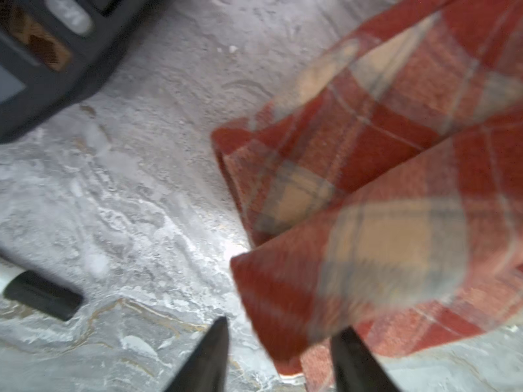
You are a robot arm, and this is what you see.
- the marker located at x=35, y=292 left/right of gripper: left
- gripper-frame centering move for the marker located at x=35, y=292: left: 15.0 cm / down: 2.0 cm
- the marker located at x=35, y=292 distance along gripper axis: 3.5 cm
